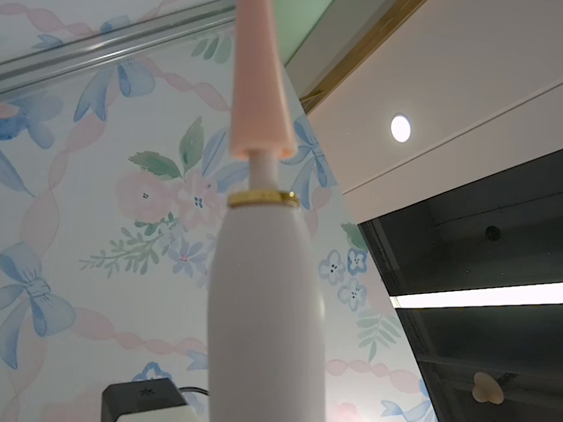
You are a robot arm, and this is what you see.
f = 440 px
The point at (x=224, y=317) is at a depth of 7.3 centimeters.
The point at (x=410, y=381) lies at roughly 83.8 centimeters from the camera.
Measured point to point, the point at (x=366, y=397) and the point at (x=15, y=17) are 78.6 centimeters apart.
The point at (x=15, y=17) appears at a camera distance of 60.4 centimeters.
